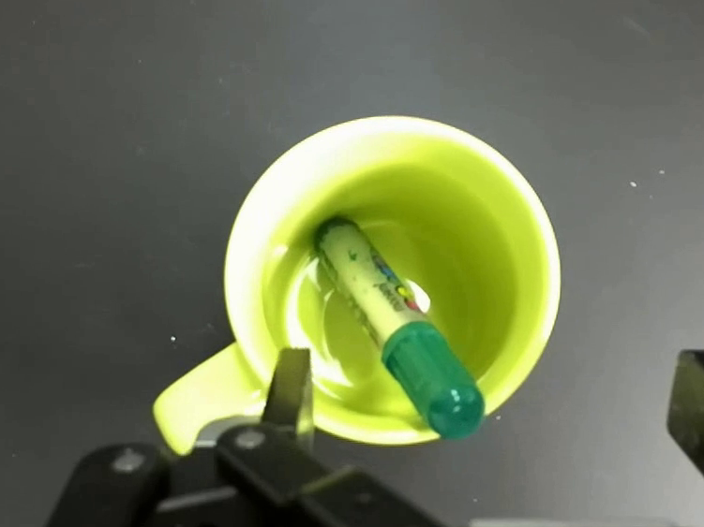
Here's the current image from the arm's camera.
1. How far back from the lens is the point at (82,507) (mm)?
The point at (82,507) sits about 97 mm away.
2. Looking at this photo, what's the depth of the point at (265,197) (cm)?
Around 18.9 cm.
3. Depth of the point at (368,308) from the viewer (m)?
0.200 m.
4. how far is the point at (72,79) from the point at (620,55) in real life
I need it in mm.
About 227 mm apart.
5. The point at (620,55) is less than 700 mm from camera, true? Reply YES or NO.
YES
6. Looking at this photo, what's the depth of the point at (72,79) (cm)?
Close to 28.9 cm.
